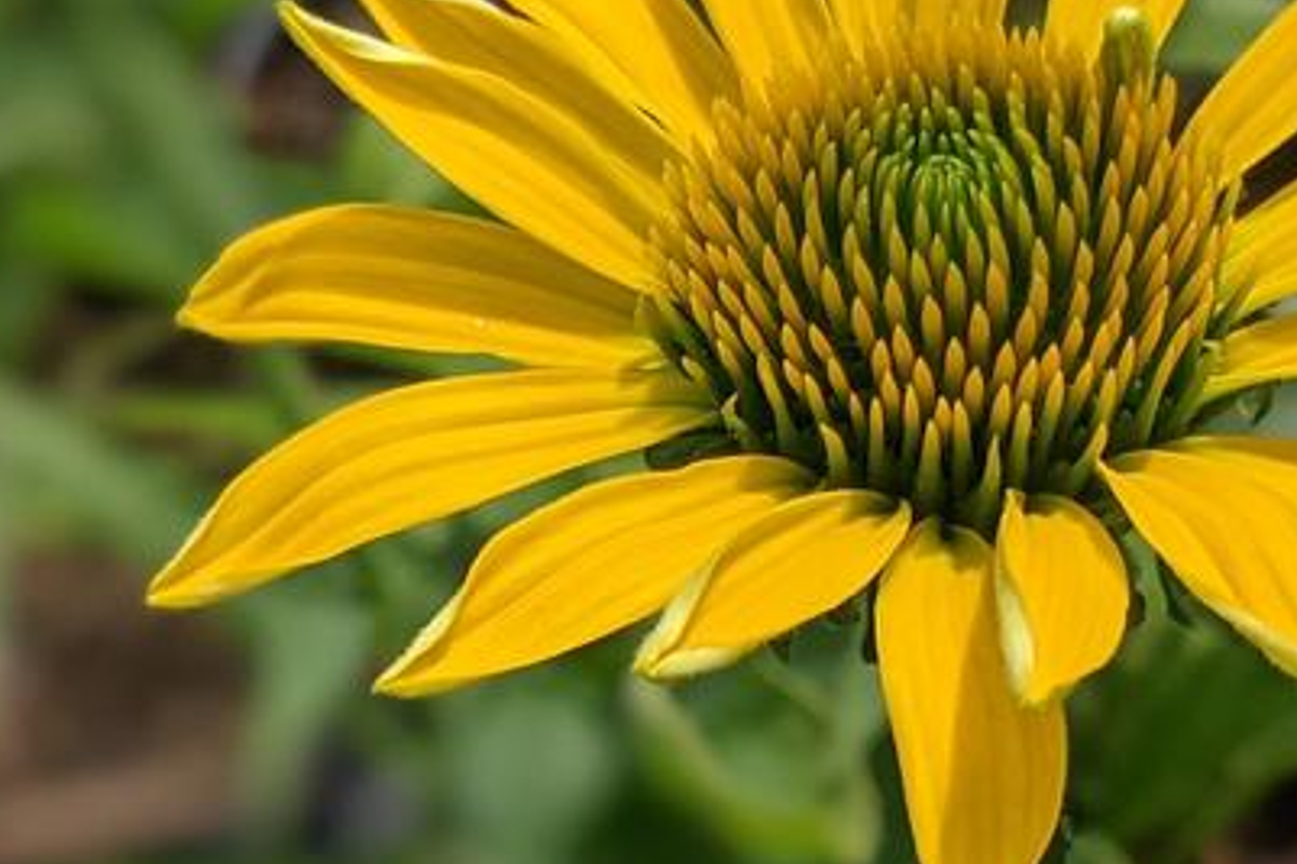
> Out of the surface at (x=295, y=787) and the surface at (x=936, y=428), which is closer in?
The surface at (x=936, y=428)
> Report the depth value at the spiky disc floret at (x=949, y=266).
Around 0.258 m
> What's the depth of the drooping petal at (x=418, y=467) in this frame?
Around 0.246 m
